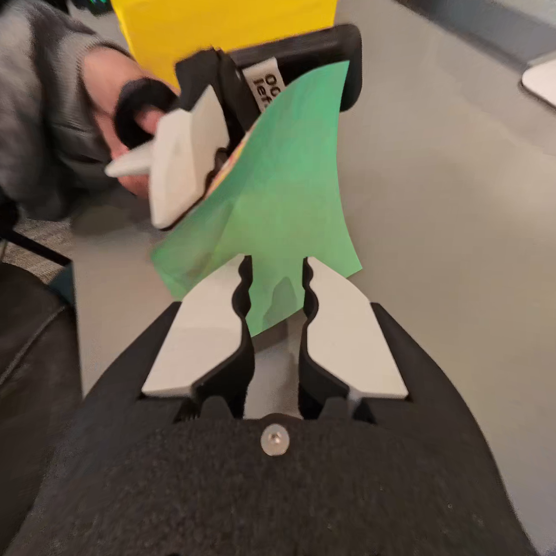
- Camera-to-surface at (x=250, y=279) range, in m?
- 0.128 m.
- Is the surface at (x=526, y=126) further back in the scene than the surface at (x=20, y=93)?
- Yes.
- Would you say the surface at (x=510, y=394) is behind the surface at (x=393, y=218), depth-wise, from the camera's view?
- No.
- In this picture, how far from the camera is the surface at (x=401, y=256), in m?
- 0.214 m.
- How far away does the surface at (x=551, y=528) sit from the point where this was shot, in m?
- 0.136 m.
